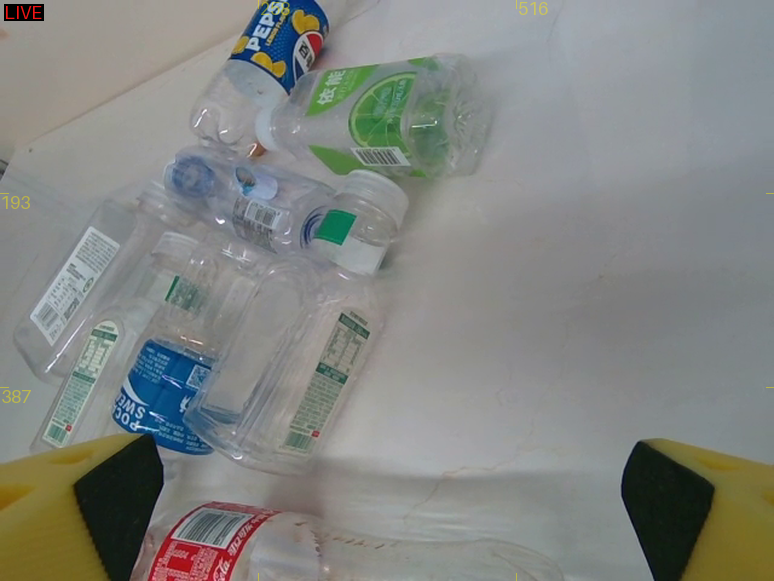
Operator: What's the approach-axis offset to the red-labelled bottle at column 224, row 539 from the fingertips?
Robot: 6.0 cm.
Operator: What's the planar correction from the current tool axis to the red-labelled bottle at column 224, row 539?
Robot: Left 6.9 cm; down 10.9 cm.
